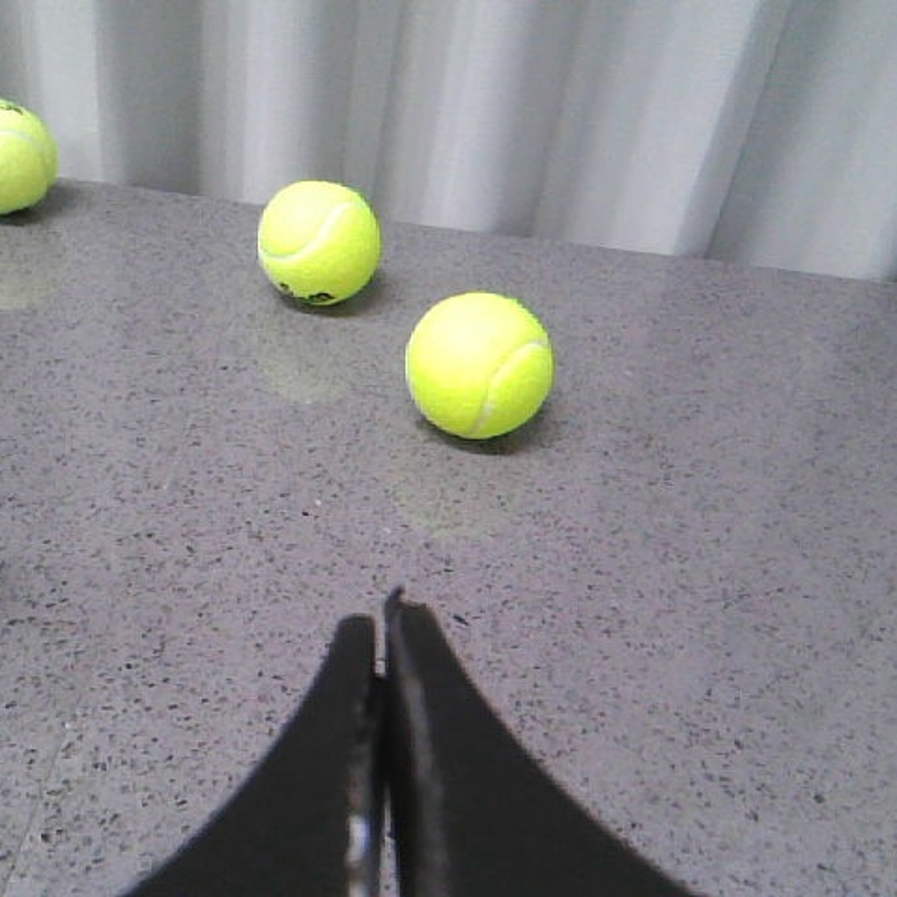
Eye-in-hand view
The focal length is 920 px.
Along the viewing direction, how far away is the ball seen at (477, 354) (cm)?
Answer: 39.1 cm
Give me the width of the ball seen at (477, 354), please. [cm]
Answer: 6.5 cm
